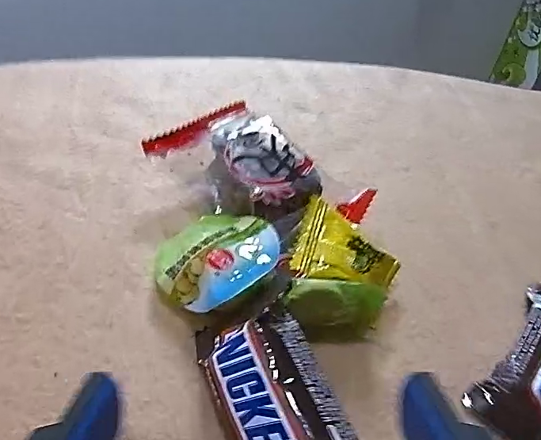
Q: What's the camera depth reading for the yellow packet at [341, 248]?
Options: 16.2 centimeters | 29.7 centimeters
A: 16.2 centimeters
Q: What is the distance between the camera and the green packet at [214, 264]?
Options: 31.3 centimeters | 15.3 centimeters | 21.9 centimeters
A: 15.3 centimeters
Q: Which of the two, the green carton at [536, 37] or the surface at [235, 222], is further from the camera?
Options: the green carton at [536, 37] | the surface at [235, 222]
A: the green carton at [536, 37]
